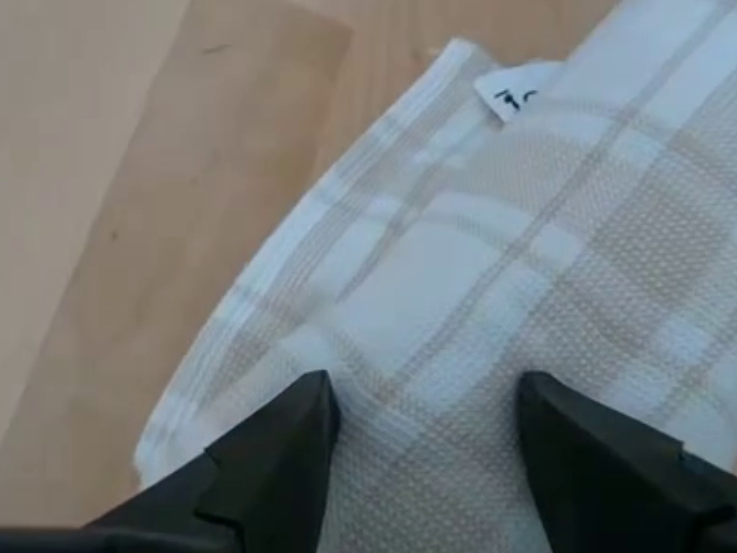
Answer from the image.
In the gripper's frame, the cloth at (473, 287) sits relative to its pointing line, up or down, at 0.02m up.
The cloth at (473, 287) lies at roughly 0.12m from the camera.
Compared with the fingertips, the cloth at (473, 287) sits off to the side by 0.01m to the right.
